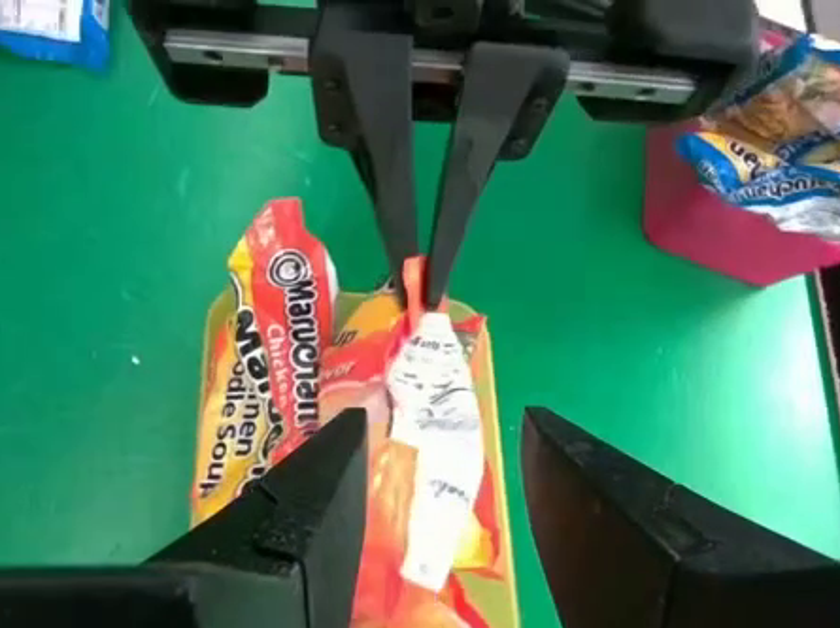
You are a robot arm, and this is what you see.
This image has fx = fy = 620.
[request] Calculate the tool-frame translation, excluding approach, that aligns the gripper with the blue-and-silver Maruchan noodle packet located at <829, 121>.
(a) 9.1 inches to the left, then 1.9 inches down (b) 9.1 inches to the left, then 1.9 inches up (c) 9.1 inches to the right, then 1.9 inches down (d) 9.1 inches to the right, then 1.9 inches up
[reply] (d) 9.1 inches to the right, then 1.9 inches up
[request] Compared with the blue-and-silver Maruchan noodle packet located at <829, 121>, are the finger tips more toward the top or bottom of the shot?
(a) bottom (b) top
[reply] (a) bottom
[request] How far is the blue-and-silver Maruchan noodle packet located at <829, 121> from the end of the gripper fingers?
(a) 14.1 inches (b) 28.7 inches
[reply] (a) 14.1 inches
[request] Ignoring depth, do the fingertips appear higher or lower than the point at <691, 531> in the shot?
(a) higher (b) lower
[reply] (a) higher
